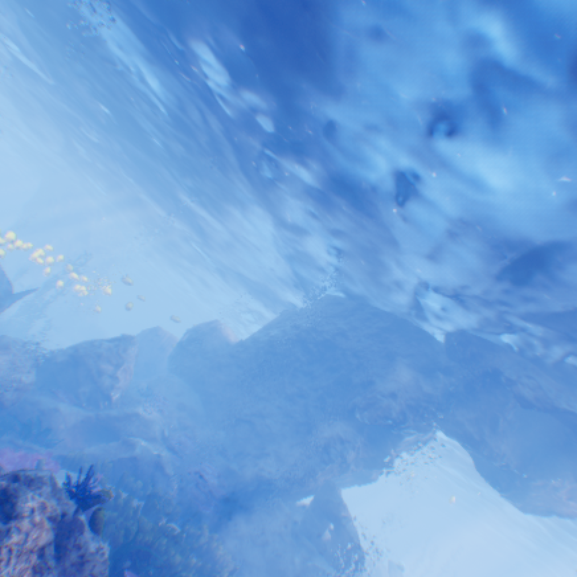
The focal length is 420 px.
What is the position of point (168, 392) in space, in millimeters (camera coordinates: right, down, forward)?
(-5894, 5190, 21326)

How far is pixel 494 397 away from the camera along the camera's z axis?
1499cm

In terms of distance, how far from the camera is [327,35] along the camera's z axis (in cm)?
911

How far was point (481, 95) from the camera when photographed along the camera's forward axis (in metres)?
7.82

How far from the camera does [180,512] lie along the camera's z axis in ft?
48.2

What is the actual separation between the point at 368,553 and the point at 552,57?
3076cm

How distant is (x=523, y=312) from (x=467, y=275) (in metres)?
1.93

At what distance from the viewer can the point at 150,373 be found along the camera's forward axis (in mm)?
26141

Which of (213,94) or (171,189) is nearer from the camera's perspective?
(213,94)

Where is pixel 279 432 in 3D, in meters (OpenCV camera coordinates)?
(-0.33, 6.33, 18.54)

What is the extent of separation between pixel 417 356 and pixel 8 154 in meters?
66.7

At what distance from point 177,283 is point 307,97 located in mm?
48711

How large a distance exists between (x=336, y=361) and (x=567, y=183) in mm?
12934

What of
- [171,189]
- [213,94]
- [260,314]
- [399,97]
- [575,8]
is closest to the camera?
[575,8]

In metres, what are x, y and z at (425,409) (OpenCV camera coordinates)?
(5.49, 4.84, 16.50)

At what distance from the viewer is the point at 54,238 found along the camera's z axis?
4523 cm

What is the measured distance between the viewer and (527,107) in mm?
7404

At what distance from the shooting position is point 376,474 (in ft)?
67.5

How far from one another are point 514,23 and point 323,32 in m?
4.02

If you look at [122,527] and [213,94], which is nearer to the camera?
[122,527]

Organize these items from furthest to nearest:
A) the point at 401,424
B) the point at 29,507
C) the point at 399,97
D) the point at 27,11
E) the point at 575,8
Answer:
the point at 27,11, the point at 401,424, the point at 399,97, the point at 575,8, the point at 29,507

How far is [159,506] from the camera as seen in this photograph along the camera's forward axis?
12400 mm

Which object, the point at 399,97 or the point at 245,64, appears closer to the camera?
the point at 399,97
